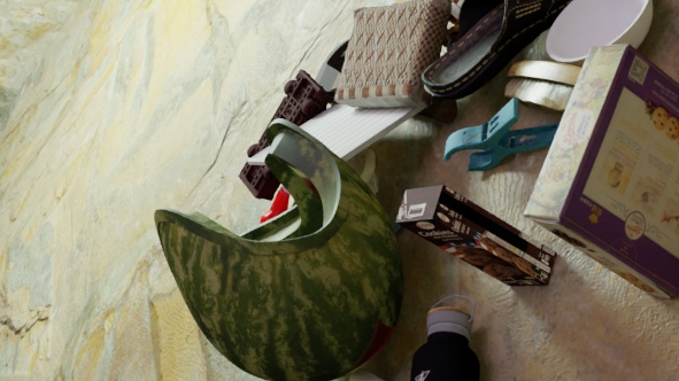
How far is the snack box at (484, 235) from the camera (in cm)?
92.2
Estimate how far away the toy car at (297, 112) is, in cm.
138.3
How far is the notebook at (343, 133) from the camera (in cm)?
122.7
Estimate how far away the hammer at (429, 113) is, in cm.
130.5
